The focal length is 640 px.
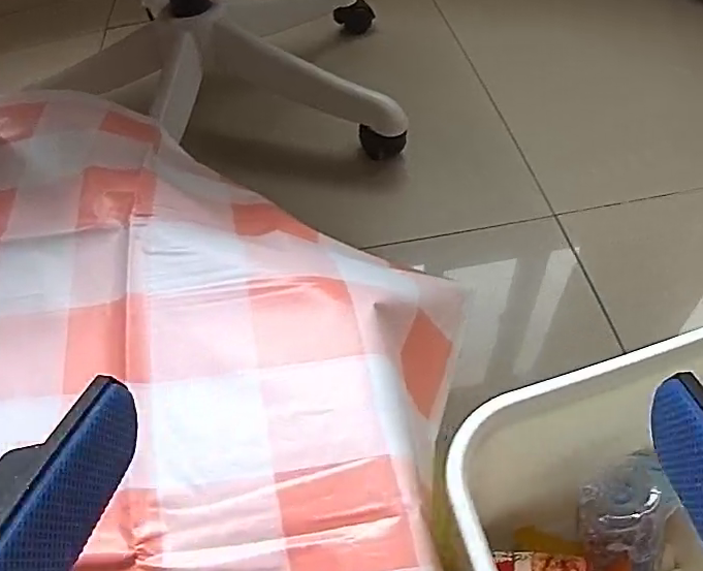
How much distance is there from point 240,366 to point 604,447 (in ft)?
0.728

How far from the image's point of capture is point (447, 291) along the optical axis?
0.427 m

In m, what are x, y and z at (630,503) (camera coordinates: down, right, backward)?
(0.156, 0.189, -0.395)

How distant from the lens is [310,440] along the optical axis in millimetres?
294

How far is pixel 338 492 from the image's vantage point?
27.8cm

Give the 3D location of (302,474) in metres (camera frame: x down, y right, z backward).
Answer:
(0.087, -0.023, -0.283)

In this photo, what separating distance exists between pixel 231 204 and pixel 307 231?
0.061m

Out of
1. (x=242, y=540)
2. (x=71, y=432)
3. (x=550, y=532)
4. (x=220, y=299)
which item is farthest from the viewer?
(x=550, y=532)

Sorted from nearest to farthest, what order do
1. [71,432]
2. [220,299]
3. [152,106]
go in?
[71,432], [220,299], [152,106]

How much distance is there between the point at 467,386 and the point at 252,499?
35.3 centimetres

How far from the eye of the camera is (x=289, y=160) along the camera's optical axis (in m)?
0.784

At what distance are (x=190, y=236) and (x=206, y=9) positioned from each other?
474 mm

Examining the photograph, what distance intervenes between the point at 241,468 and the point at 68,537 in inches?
8.03

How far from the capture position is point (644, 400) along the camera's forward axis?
333 mm

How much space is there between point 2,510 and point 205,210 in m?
0.344

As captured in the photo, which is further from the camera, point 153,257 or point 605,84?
point 605,84

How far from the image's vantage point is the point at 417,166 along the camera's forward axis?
0.773 meters

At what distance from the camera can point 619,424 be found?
13.61 inches

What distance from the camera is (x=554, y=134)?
80.8 centimetres

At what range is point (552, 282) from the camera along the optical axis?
2.176 ft

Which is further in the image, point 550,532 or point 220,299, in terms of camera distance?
point 550,532

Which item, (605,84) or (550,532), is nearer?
(550,532)

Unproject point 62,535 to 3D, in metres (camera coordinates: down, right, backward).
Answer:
(0.039, -0.044, -0.084)
